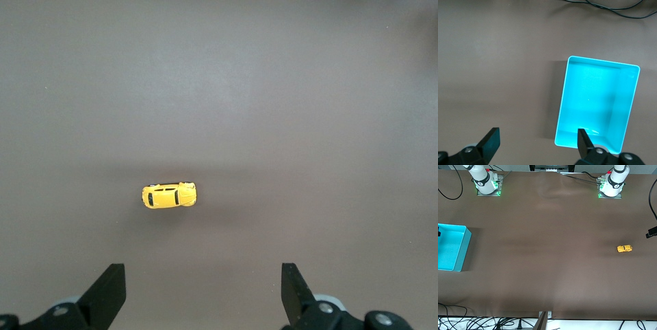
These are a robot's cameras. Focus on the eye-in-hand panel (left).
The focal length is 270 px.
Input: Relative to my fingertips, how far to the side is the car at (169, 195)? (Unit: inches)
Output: Roughly 3.5 in to the left for the car at (169, 195).
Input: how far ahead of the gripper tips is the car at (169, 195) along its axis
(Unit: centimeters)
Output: 34.2 cm or so.
